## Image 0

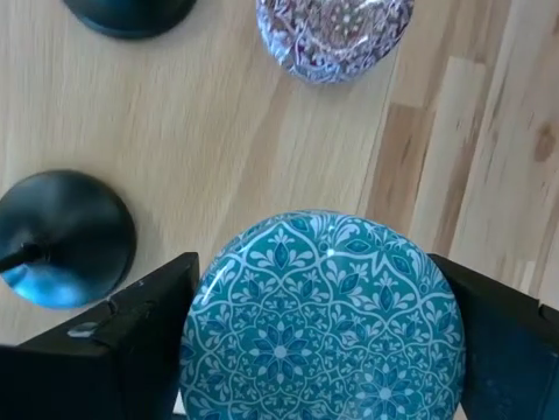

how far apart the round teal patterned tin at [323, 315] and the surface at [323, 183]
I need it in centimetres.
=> 13 centimetres
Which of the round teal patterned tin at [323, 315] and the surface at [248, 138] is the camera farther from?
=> the surface at [248, 138]
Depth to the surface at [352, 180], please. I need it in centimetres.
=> 20 centimetres
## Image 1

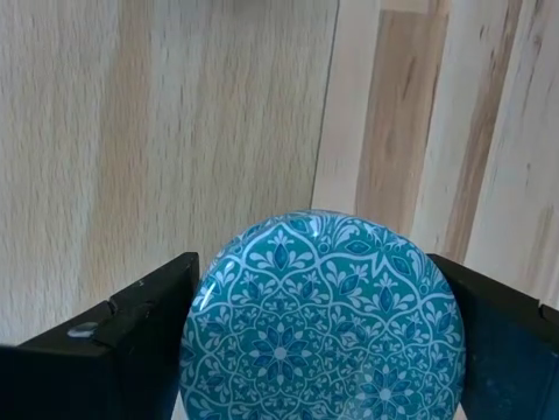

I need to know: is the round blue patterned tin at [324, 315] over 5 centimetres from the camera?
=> yes
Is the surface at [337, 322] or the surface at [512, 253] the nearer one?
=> the surface at [337, 322]
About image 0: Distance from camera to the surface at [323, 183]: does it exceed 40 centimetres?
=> no
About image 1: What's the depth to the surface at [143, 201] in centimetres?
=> 26 centimetres
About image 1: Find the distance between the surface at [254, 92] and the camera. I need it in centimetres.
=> 25 centimetres
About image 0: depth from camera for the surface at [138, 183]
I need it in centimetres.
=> 19 centimetres
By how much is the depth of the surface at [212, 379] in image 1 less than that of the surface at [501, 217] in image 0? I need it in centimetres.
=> 28 centimetres
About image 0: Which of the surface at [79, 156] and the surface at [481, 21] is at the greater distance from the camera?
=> the surface at [481, 21]
